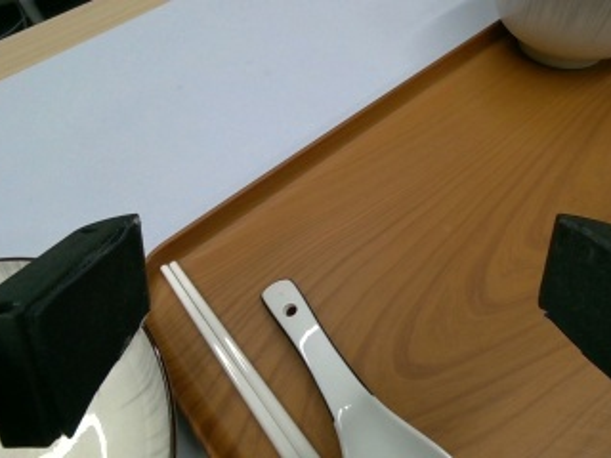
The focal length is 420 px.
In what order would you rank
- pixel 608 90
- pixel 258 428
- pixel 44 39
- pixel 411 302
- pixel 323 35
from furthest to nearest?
pixel 44 39
pixel 323 35
pixel 608 90
pixel 411 302
pixel 258 428

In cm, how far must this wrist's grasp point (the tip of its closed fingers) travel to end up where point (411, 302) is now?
9.4

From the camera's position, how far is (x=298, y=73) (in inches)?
11.63

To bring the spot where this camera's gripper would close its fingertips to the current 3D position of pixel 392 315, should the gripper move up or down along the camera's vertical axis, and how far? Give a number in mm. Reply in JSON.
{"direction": "down", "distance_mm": 38}

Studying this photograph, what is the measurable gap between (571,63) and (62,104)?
1.153 feet

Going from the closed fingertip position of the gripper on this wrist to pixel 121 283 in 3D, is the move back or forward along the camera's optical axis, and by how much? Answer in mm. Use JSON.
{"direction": "back", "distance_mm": 28}

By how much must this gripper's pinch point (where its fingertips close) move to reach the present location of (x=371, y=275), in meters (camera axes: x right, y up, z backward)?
(0.020, -0.021, -0.090)

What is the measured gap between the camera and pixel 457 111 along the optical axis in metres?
0.257

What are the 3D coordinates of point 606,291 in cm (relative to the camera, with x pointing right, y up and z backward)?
(5.6, -1.2, -7.6)

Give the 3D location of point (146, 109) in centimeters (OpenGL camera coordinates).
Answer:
(-11.0, 8.3, -28.8)

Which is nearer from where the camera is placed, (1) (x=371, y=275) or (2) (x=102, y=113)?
(1) (x=371, y=275)

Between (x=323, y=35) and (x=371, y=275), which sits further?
(x=323, y=35)

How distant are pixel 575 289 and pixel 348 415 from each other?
0.339 ft

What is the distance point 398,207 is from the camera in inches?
8.72

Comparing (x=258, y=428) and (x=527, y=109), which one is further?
(x=527, y=109)

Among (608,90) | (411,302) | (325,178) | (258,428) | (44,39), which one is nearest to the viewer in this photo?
(258,428)

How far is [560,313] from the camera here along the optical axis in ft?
0.286

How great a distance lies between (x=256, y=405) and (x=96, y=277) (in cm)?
11.8

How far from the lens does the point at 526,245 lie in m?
0.202

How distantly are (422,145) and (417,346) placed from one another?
0.396 feet

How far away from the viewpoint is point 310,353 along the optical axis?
0.172m

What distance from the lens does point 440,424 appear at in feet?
0.534

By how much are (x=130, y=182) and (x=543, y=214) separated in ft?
0.767

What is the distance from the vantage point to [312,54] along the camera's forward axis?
1.004ft

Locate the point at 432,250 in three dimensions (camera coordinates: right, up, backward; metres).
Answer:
(0.063, -0.011, -0.205)

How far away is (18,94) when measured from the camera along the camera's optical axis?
310 mm

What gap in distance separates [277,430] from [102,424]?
2.87 inches
